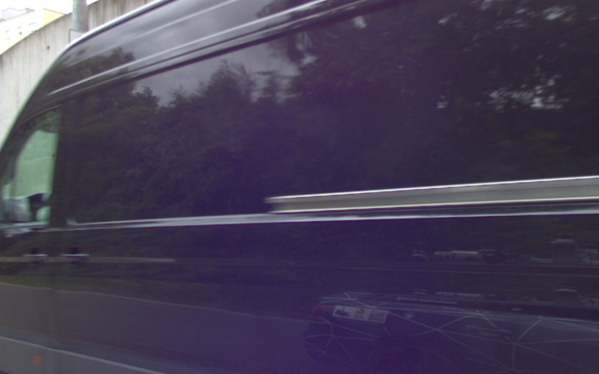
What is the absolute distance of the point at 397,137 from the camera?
1957 mm

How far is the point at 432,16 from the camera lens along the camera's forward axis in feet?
6.41

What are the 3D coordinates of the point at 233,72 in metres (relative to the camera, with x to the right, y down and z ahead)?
(-0.29, -0.48, 2.45)

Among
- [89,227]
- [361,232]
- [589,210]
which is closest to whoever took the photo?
[589,210]

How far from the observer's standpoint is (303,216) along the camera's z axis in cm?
208

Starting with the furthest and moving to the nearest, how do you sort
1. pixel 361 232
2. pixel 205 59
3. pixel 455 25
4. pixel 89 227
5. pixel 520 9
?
pixel 89 227, pixel 205 59, pixel 361 232, pixel 455 25, pixel 520 9

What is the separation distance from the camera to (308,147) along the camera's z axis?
2.14 metres

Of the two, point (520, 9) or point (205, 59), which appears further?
point (205, 59)

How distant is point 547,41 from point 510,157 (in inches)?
13.1

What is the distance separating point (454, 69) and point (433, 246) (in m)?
0.54

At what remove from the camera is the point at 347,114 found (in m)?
2.07

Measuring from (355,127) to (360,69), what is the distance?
0.29 m

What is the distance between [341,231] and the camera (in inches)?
81.1

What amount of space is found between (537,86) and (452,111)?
252 mm

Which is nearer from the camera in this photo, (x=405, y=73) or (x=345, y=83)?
(x=405, y=73)

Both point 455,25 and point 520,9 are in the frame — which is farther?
point 455,25

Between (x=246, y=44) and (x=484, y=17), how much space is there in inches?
36.6

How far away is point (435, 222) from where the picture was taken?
174cm

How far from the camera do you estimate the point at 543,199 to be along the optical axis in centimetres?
163

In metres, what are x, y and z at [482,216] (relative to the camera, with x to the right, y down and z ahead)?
(0.56, 0.09, 1.80)

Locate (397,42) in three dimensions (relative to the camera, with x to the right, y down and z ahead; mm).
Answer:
(323, -467, 1932)

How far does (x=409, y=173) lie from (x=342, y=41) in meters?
0.55

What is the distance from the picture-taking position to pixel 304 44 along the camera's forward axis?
2.38 metres
